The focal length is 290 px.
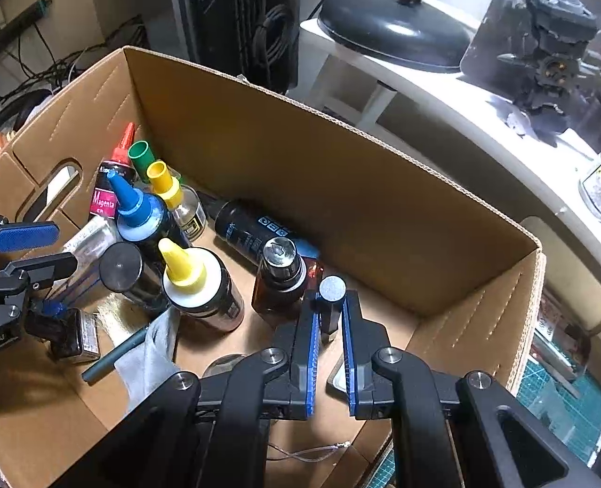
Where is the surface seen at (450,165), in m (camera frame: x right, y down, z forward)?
(0.164, -0.086, 0.281)

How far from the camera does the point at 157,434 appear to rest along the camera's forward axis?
0.169 ft

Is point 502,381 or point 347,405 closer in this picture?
point 502,381

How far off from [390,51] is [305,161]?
11.9 cm

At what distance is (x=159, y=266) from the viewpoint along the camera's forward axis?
19.4cm

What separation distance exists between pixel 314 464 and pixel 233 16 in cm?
43.7

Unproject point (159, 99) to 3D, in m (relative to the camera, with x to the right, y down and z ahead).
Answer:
(-0.123, -0.119, 0.204)

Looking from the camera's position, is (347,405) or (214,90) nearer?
(214,90)

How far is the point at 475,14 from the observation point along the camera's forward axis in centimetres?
20.1

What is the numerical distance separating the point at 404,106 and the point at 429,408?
0.306 m

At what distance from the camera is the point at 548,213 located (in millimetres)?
219

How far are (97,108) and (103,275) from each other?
15.4 centimetres

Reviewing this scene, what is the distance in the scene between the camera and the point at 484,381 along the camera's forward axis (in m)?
0.060

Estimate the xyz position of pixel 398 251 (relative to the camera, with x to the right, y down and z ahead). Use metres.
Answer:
(0.063, 0.005, 0.179)

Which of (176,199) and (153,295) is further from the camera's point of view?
(176,199)

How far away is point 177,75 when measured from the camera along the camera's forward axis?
16.7 centimetres

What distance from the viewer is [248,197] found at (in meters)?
0.239

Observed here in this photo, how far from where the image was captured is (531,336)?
8.8 centimetres

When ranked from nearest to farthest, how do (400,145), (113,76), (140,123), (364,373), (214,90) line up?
(364,373)
(214,90)
(113,76)
(140,123)
(400,145)

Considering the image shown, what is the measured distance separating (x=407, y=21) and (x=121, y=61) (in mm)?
249

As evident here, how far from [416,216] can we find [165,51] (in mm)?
326

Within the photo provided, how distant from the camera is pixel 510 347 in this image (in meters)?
0.092

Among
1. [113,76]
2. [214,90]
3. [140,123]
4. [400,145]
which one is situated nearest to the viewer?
[214,90]
